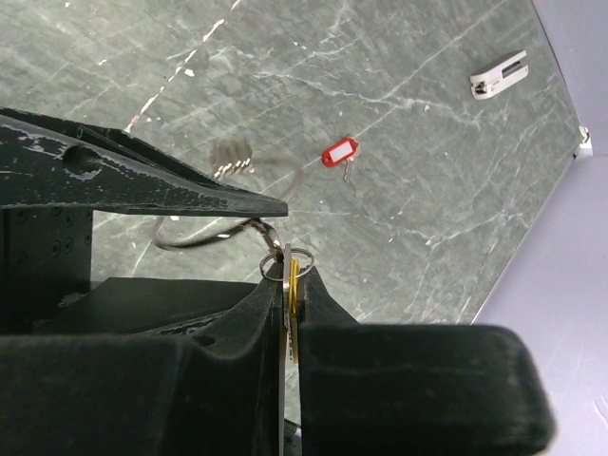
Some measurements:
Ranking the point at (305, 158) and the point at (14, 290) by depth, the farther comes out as the point at (305, 158).
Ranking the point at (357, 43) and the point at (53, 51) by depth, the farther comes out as the point at (357, 43).
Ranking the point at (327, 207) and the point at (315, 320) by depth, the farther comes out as the point at (327, 207).
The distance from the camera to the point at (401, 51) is 47.4 cm.
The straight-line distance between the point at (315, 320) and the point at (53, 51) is 35.0 cm.
